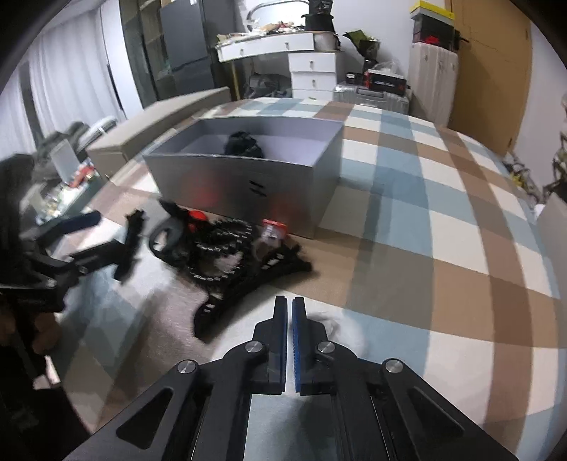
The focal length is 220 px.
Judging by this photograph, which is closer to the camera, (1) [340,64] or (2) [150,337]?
(2) [150,337]

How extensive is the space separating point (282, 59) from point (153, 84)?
1.46 m

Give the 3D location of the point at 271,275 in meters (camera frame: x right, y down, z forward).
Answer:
(-0.012, 0.019, 0.143)

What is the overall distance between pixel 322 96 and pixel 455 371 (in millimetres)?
1704

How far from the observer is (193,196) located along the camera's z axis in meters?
0.19

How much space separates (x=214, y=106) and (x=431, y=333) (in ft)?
2.10

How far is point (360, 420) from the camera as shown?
42mm

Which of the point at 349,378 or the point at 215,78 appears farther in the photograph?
the point at 215,78

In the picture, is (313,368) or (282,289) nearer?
(313,368)

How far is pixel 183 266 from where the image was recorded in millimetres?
153

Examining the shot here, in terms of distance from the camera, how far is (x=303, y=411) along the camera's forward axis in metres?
0.10

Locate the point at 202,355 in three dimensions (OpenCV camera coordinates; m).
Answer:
(-0.055, 0.069, 0.118)

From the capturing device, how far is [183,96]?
1.712 feet

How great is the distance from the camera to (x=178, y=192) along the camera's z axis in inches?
7.72

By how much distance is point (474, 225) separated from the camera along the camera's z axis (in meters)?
0.17

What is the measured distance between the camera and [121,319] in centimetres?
13.2

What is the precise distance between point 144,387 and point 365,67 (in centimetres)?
196.9

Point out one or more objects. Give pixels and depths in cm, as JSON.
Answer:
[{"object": "white pin badge", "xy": [337, 328], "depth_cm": 12.6}]
